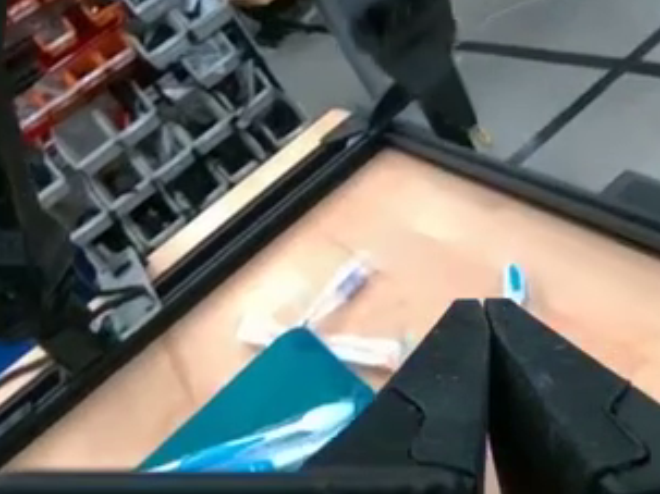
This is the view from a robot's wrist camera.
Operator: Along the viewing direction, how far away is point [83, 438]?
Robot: 65.9 cm
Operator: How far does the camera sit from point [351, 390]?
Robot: 42.7 cm
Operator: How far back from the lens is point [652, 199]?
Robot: 96.6 cm
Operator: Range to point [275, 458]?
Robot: 41.3 cm
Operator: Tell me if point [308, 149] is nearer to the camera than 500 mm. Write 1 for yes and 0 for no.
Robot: 0
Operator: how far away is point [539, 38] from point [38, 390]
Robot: 246.6 cm
